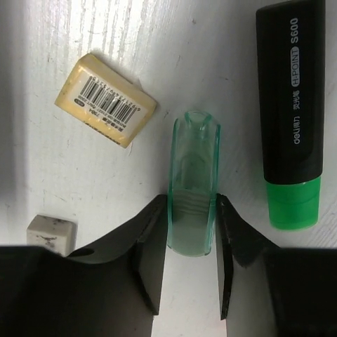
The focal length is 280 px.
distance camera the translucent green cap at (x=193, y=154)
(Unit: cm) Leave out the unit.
12.6
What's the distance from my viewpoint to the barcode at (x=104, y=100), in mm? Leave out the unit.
106
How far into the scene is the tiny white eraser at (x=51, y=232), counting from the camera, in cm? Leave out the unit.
14.6
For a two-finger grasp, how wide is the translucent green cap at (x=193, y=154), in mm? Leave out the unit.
23
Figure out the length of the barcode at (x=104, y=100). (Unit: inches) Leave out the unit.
0.8
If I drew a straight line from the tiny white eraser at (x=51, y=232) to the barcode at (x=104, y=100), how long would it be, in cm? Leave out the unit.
8.4
